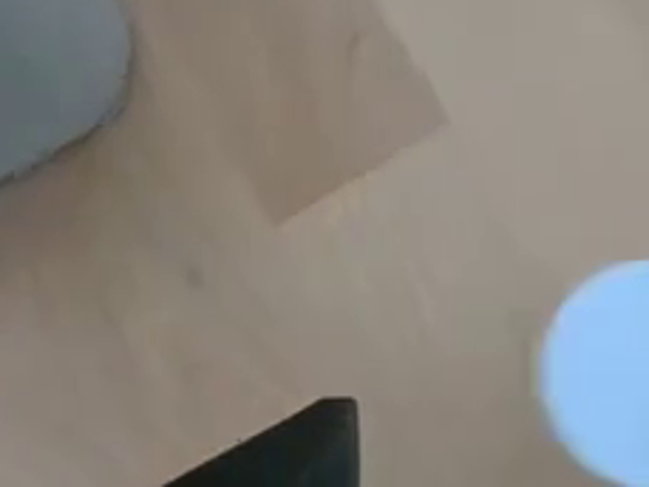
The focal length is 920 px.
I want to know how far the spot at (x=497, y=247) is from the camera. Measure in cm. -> 20.3cm
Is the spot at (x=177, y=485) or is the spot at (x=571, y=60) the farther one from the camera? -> The spot at (x=571, y=60)
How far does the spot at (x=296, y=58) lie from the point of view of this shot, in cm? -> 22.2cm
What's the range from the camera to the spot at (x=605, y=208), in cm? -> 19.7cm
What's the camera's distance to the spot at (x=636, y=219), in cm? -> 19.5cm
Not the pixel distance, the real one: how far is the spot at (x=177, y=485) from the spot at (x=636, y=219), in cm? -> 14.0cm
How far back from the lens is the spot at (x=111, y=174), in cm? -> 23.2cm
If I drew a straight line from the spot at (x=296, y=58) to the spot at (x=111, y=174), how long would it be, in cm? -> 5.2cm
